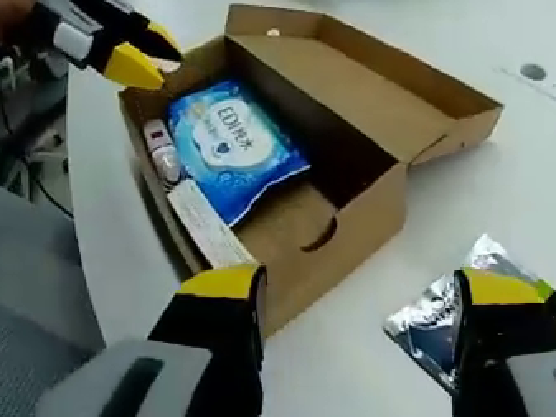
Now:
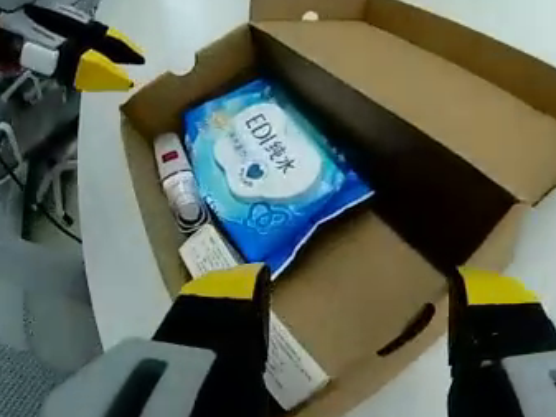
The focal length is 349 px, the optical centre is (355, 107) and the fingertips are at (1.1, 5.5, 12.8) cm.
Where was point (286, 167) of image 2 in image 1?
[247, 146]
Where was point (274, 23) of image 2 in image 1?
[245, 36]
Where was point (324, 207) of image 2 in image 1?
[273, 174]
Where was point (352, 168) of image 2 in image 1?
[295, 148]
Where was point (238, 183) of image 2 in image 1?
[210, 156]
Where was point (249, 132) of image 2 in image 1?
[220, 120]
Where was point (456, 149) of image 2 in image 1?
[361, 129]
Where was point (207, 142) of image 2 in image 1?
[187, 126]
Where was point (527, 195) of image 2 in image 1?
[404, 157]
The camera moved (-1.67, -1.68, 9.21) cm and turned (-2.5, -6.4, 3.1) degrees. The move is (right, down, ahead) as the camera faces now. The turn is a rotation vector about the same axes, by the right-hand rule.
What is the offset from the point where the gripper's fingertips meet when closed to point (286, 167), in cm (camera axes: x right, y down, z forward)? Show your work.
Same point in image 1: (247, 146)
Lens distortion: small
Without the rotation = (247, 146) rotated by (2.5, 6.4, -3.1) degrees = (291, 134)
Parallax in y = 134 - 167 = -33 px
Pixels from centre = 134 - 107 = 27 px
Depth = (focal length * move down - pixels from centre * move ahead) / parallax = (349 * (-1.68) - 27 * 9.21) / (-33) = (-586.32 - 248.67) / (-33) = -834.99 / (-33) = 25.3 cm
Right of the camera: about -5.2 cm
Down from the camera: about 4.5 cm
Offset = (right, down, depth) - fingertips = (-5.2, 4.5, 25.3) - (1.1, 5.5, 12.8) = (-6.3, -1.0, 12.5) cm
Between the fingers? no
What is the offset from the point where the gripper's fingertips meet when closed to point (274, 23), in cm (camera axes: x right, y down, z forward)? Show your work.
Same point in image 1: (245, 36)
Lens distortion: small
Without the rotation = (245, 36) rotated by (2.5, 6.4, -3.1) degrees = (282, 27)
Parallax in x = 282 - 274 = 8 px, too small to triangulate
Depth: about 33.1 cm
Right of the camera: about -8.0 cm
Down from the camera: about -8.2 cm
Offset = (right, down, depth) - fingertips = (-8.0, -8.2, 33.1) - (1.1, 5.5, 12.8) = (-9.1, -13.7, 20.3) cm
Between the fingers? no
